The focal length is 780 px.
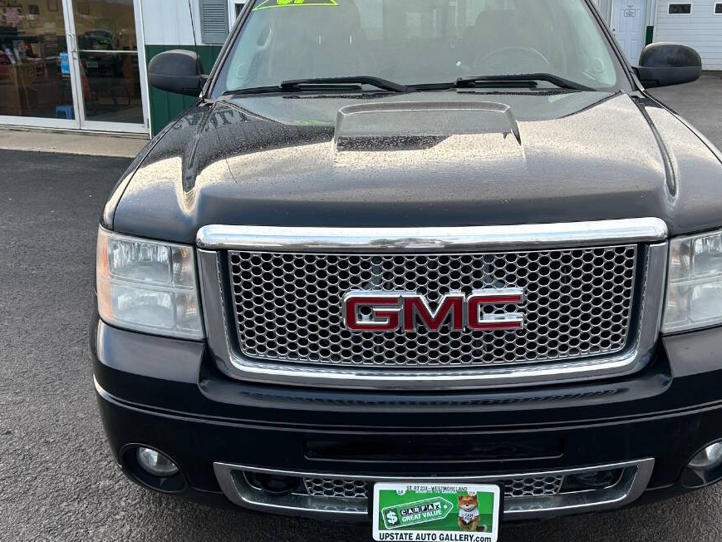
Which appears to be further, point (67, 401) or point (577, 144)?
point (67, 401)

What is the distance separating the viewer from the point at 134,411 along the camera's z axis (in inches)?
80.8

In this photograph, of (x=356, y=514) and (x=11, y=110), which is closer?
(x=356, y=514)

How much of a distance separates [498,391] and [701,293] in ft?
1.96

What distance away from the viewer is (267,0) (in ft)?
11.7

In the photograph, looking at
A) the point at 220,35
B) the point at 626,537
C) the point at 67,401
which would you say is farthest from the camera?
the point at 220,35

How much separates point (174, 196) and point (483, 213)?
0.84 m

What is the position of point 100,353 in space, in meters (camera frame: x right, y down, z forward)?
(-0.69, 0.22, 2.11)

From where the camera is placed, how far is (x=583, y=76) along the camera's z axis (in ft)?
10.1

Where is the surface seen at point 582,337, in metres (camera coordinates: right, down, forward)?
(0.56, 0.17, 1.95)

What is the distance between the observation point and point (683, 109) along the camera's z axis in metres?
13.8

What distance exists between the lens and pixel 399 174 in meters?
1.96

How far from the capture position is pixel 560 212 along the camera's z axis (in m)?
1.84

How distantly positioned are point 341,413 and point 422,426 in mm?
200

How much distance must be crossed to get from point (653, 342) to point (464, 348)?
1.58 ft

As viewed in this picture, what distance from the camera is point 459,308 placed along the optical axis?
6.13 feet

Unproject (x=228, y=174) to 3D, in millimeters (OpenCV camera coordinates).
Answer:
(-353, -256, 2078)

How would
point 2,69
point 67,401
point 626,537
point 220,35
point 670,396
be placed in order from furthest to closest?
point 2,69, point 220,35, point 67,401, point 626,537, point 670,396

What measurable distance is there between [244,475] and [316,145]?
36.2 inches

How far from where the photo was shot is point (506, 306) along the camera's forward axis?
1.87 meters

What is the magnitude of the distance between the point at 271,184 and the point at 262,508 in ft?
2.80

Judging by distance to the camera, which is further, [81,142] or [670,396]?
[81,142]

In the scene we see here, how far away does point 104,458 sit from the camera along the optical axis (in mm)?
3037
